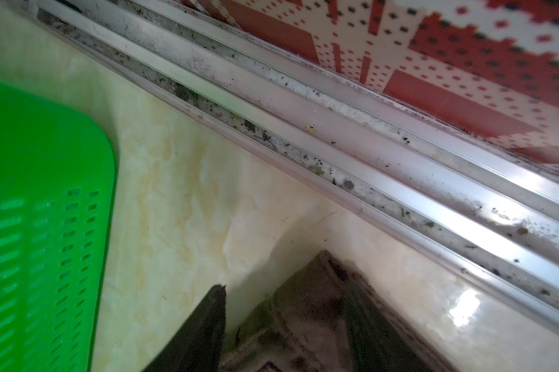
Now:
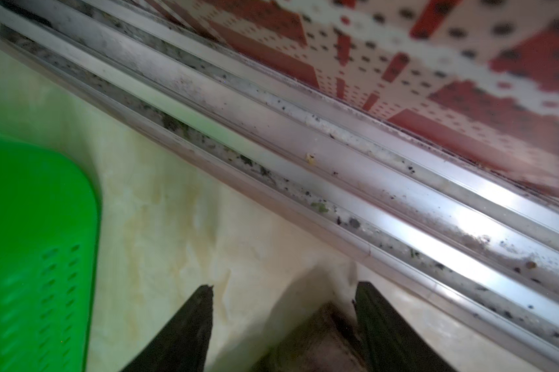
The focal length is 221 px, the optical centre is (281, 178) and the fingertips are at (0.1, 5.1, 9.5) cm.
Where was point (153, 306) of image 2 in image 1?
[160, 256]
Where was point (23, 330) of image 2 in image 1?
[48, 256]
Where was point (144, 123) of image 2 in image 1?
[159, 92]
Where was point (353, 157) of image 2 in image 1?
[351, 127]
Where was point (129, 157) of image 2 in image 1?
[145, 118]
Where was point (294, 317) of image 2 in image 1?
[289, 264]
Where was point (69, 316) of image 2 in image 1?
[86, 257]
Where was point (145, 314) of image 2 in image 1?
[153, 264]
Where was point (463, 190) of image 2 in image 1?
[457, 158]
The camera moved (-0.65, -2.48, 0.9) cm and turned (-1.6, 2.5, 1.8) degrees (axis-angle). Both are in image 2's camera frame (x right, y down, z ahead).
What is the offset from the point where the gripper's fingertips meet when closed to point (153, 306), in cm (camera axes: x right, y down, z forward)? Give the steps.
Same point in image 1: (160, 256)
Lens distortion: small
Corrected for the turn = (160, 256) rotated by (1.6, -2.5, -1.8) degrees = (151, 255)
Parallax in y = 255 − 306 = -51 px
Pixels from centre = 255 − 178 = 77 px
Depth = (focal length × move down − pixels from centre × move ahead) ÷ parallax = (221 × (-2.48) − 77 × 0.9) ÷ (-51) = (-548.08 − 69.3) ÷ (-51) = -617.38 ÷ (-51) = 12.1 cm
Right of the camera ≈ -7.1 cm
Down from the camera ≈ 6.6 cm
From the fingertips = (right, down, depth) − fingertips = (-7.1, 6.6, 12.1) − (0.1, 5.1, 9.5) = (-7.2, 1.5, 2.6) cm
Between the fingers? no
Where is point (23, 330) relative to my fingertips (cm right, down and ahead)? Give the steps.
Same point in image 1: (48, 256)
Lens distortion: small
Corrected for the turn = (48, 256) rotated by (1.6, -2.5, -1.8) degrees = (32, 260)
Parallax in y = 260 − 330 = -70 px
Pixels from centre = 260 − 178 = 82 px
Depth = (focal length × move down − pixels from centre × move ahead) ÷ parallax = (221 × (-2.48) − 82 × 0.9) ÷ (-70) = (-548.08 − 73.8) ÷ (-70) = -621.88 ÷ (-70) = 8.9 cm
Right of the camera ≈ -10.4 cm
Down from the camera ≈ 5.7 cm
From the fingertips = (right, down, depth) − fingertips = (-10.4, 5.7, 8.9) − (0.1, 5.1, 9.5) = (-10.5, 0.6, -0.6) cm
Between the fingers? no
